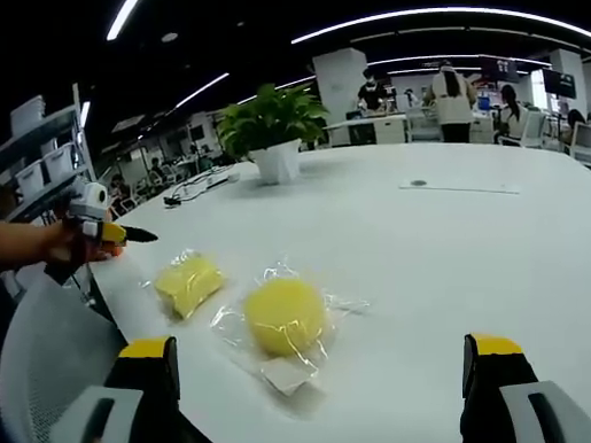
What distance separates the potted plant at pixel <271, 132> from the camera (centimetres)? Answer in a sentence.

From where the picture was taken, the potted plant at pixel <271, 132> is about 70.6cm away.

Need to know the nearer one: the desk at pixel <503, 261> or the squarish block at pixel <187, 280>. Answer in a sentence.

Between the desk at pixel <503, 261> and the squarish block at pixel <187, 280>, the one closer to the camera is the desk.

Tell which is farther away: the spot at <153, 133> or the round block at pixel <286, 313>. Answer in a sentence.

Depth comparison of the spot at <153, 133> and the round block at pixel <286, 313>: the farther is the spot at <153, 133>.

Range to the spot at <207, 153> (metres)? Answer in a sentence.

The distance from the camera to the spot at <207, 153> is 5.182m.

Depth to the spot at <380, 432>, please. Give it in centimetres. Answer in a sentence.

The estimated depth of the spot at <380, 432> from the camera is 11.7cm.

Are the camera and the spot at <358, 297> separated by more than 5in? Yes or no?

yes

